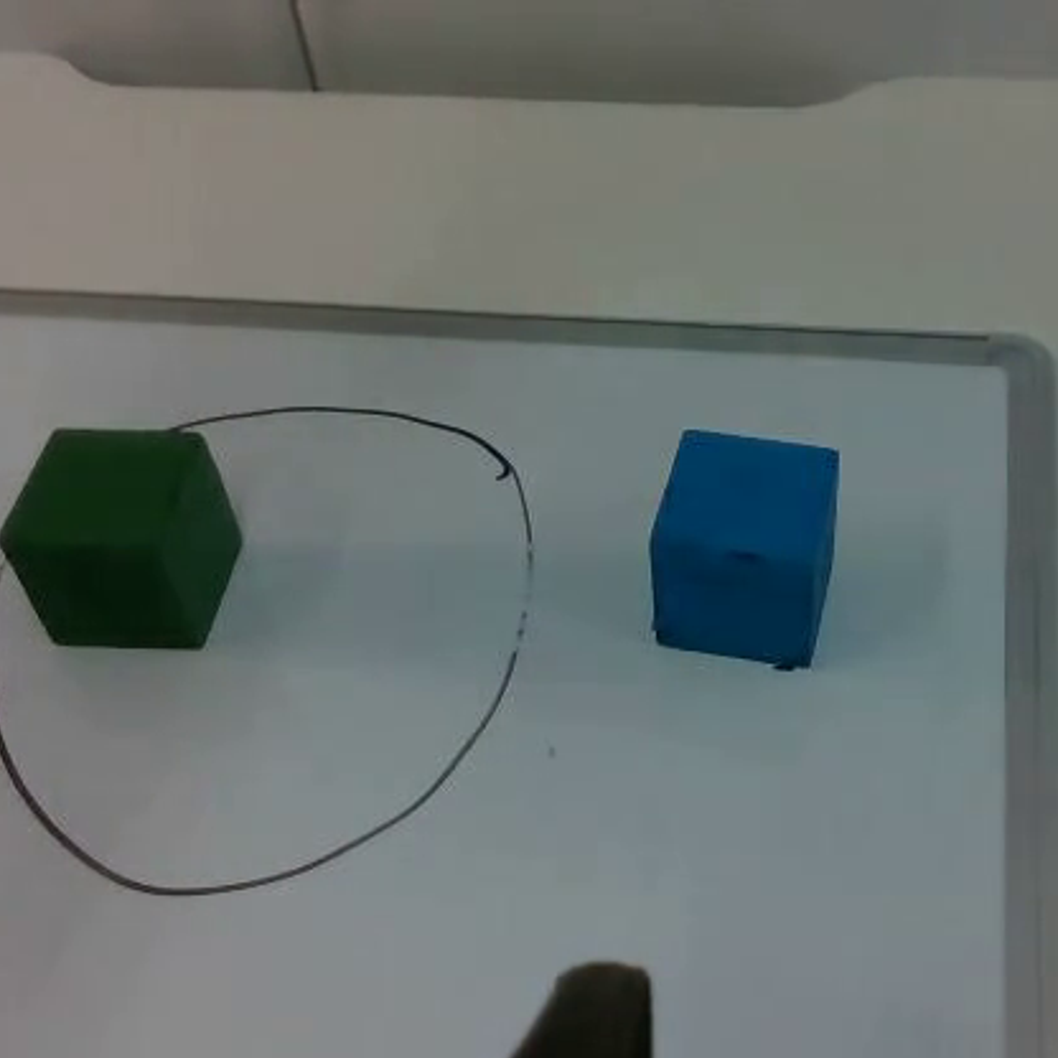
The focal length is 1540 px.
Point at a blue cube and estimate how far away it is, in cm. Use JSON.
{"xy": [746, 545], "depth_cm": 44.6}
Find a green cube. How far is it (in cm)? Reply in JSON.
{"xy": [123, 540], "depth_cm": 45.4}
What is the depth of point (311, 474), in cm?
54.7
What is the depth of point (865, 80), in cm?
75.0
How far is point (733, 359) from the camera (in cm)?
58.4
